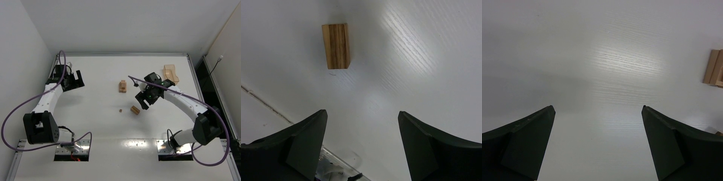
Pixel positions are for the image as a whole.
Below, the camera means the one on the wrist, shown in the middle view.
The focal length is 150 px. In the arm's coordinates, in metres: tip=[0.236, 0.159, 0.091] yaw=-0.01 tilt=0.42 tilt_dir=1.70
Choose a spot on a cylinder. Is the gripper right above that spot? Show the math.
Cylinder: pixel (336, 46)
Where the gripper would land: (365, 77)
Gap right in the image ≈ -0.039 m
Gap up in the image ≈ 0.055 m
Image right, in the arm's axes = (cos(yaw), sin(yaw)) = (cos(-0.01), sin(-0.01)) = (1.000, -0.010)
Image up, in the arm's axes = (-sin(yaw), cos(yaw)) = (0.010, 1.000)
Move = gap right · image right + gap up · image up = -0.039 · (1.000, -0.010) + 0.055 · (0.010, 1.000) = (-0.038, 0.055) m
Target = tip + move = (0.236, 0.159) + (-0.038, 0.055) = (0.198, 0.214) m
Distance to move = √((-0.038)² + 0.055²) = 0.067 m
Lined up (within 0.02 m)? 0.067 ≥ 0.02, so no
